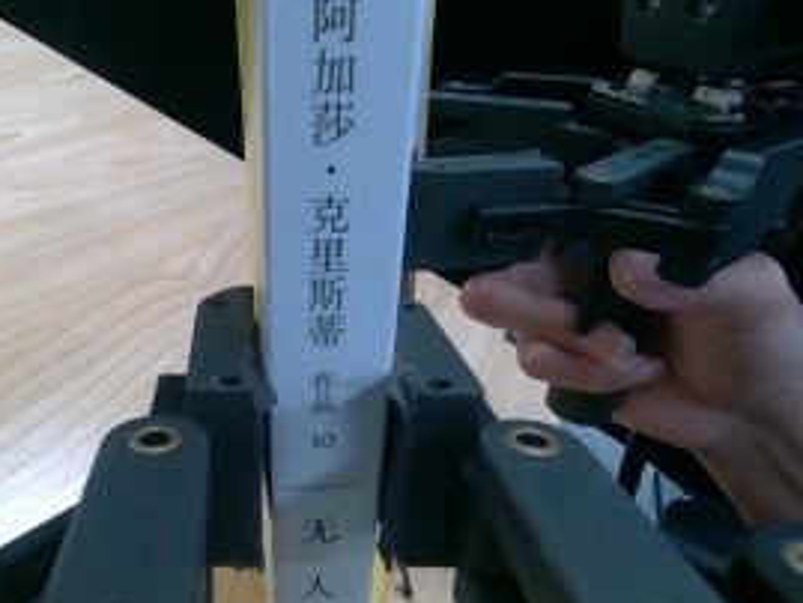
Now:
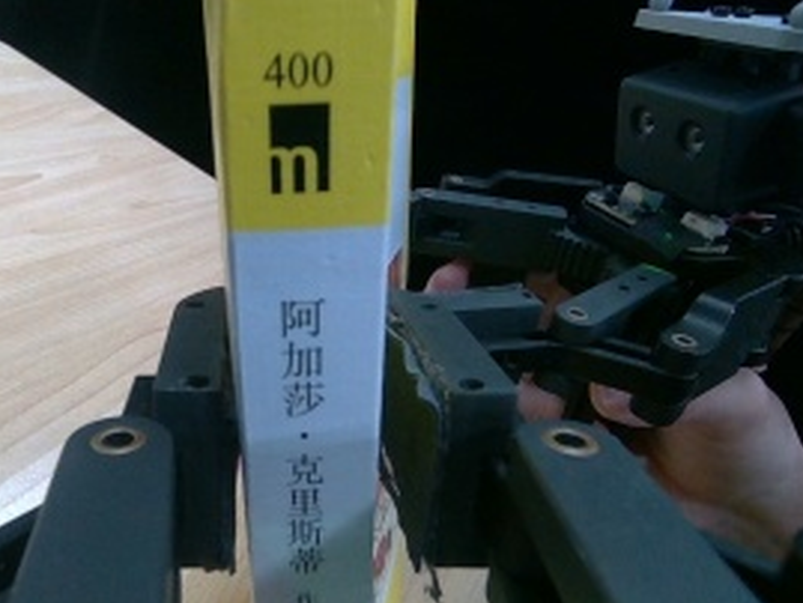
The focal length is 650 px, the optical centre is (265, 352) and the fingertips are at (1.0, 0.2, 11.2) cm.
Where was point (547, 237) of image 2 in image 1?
[553, 130]
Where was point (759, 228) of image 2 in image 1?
[775, 99]
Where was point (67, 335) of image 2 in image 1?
[56, 288]
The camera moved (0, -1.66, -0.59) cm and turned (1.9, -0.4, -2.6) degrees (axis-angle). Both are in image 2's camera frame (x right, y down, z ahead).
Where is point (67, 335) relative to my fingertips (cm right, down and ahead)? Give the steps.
Match in image 1: (56, 288)
Lens distortion: small
With the camera's turn undone = (56, 288) rotated by (-1.9, 0.4, 2.6) degrees = (64, 301)
Shift in y = 301 − 335 = -34 px
Pixels from centre = 301 − 352 = -51 px
Depth = (focal length × move down − pixels from centre × move ahead) / shift = (650 × (-1.66) − (-51) × (-0.59)) / (-34) = (-1079 − 30.09) / (-34) = -1109.09 / (-34) = 32.6 cm
Right of the camera = (x − centre x) × depth / focal length = (67 − 265) × 32.6 / 650 = -9.9 cm
Down from the camera = (y − centre y) × depth / focal length = (335 − 352) × 32.6 / 650 = -0.9 cm
Offset = (right, down, depth) − fingertips = (-9.9, -0.9, 32.6) − (1.0, 0.2, 11.2) = (-10.9, -1.1, 21.4) cm
Between the fingers? no
